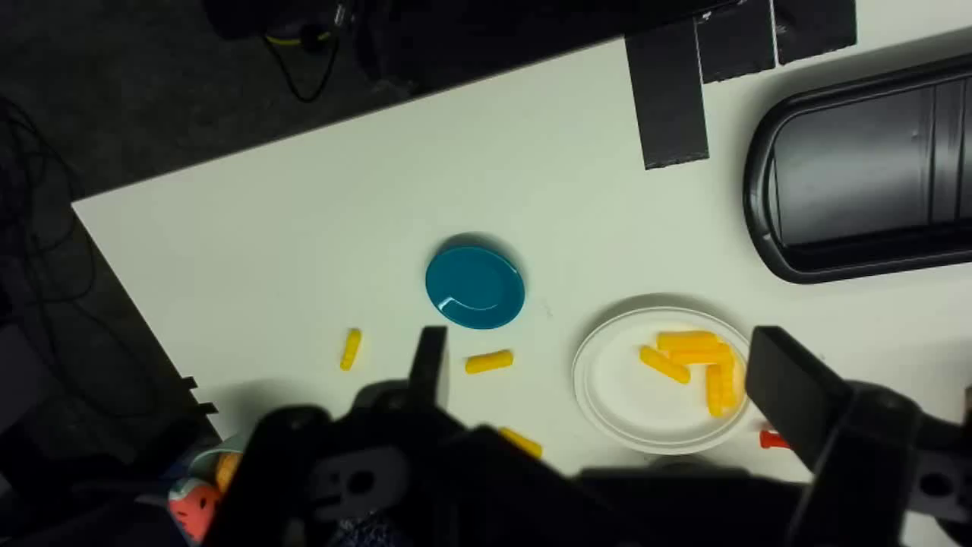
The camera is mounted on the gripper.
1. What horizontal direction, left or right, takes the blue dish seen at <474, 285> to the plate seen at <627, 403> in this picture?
Right.
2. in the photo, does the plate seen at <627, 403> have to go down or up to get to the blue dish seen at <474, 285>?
Up.
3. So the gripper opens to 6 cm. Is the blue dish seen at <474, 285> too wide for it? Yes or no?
Yes.
